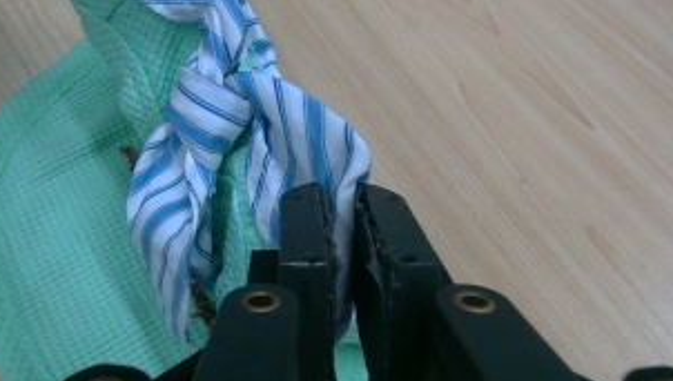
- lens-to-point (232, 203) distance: 98mm
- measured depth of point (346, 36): 246mm
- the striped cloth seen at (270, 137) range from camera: 96mm
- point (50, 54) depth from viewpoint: 193mm
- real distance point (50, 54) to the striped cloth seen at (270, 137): 152mm
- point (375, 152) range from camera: 217mm
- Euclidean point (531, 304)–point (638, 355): 49mm
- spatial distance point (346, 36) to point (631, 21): 199mm
